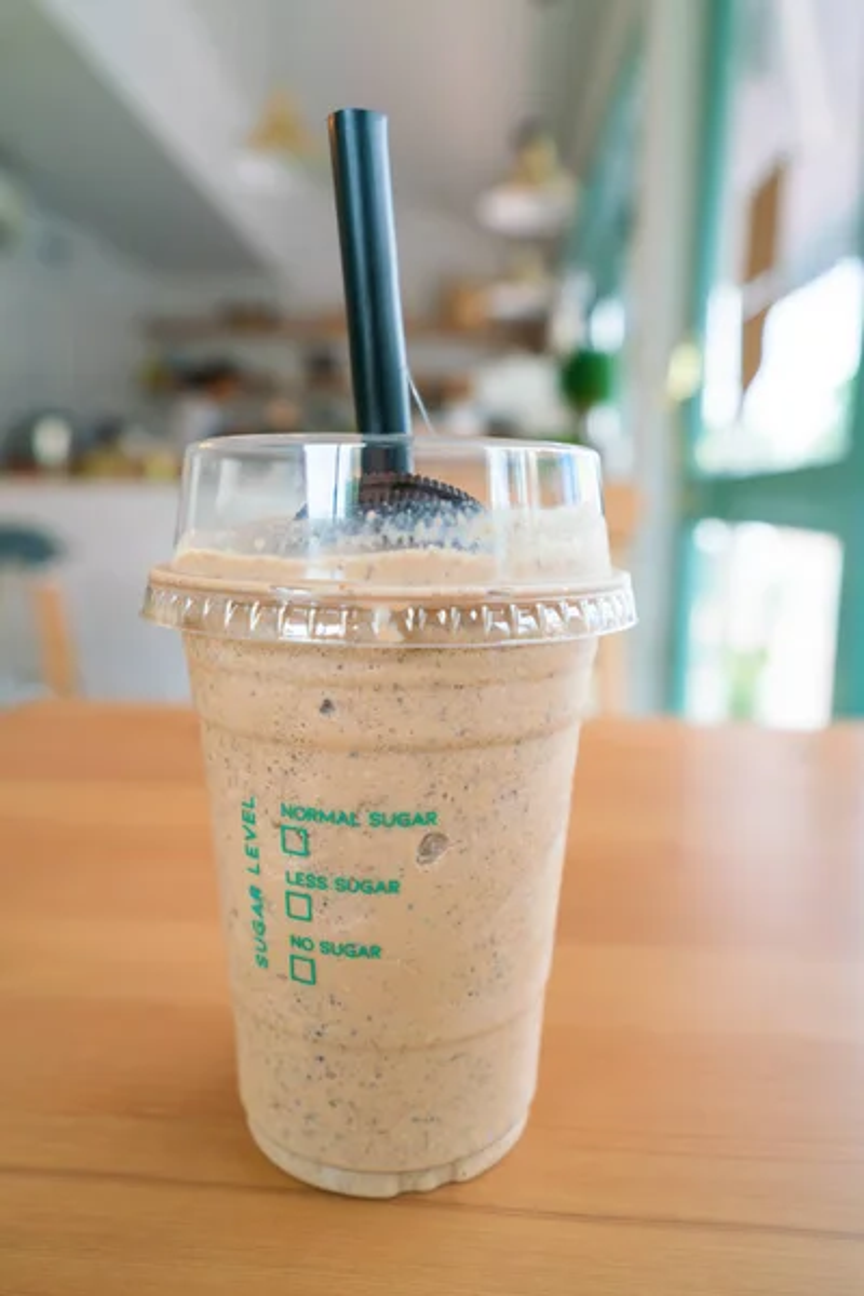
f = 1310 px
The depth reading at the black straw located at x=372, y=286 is 0.285 metres.
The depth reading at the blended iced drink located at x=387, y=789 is 0.267 metres.
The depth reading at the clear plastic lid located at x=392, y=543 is 0.269 metres.
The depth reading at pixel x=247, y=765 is 0.278 metres.
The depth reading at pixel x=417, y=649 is 0.260 metres.
